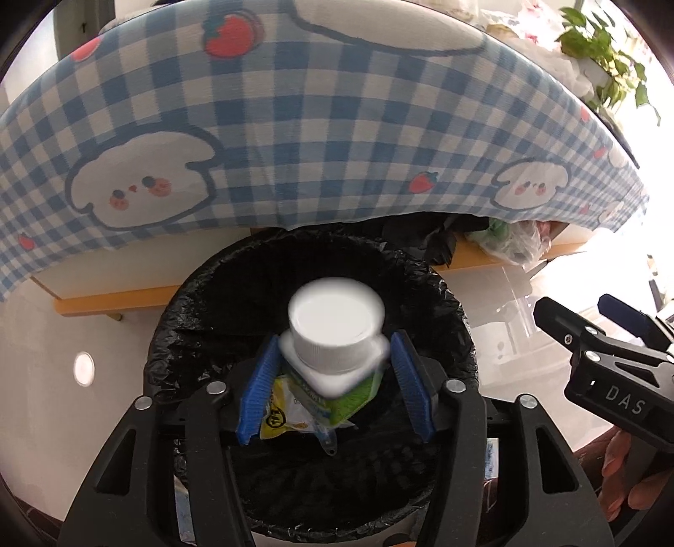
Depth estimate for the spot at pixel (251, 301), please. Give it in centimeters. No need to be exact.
26 cm.
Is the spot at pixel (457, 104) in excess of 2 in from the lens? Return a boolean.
True
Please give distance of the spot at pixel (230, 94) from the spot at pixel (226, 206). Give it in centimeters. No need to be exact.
8 cm.
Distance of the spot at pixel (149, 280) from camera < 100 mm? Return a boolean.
False
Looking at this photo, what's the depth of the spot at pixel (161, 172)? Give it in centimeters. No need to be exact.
12 cm.
